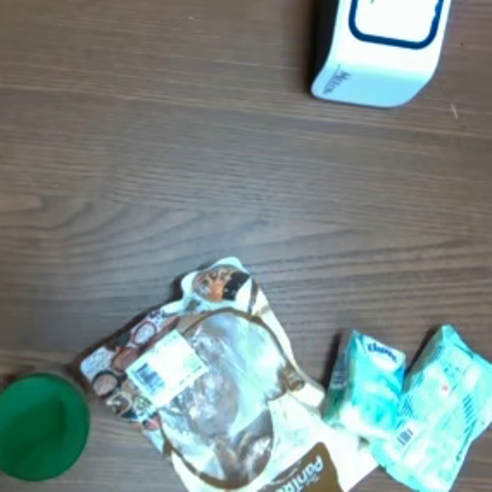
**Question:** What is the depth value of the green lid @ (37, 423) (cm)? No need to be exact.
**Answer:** 36

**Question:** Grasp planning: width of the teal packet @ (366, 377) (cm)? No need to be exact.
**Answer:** 5

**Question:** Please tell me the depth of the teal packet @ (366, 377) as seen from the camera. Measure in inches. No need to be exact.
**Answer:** 17

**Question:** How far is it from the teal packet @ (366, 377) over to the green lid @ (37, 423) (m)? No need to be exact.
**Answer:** 0.25

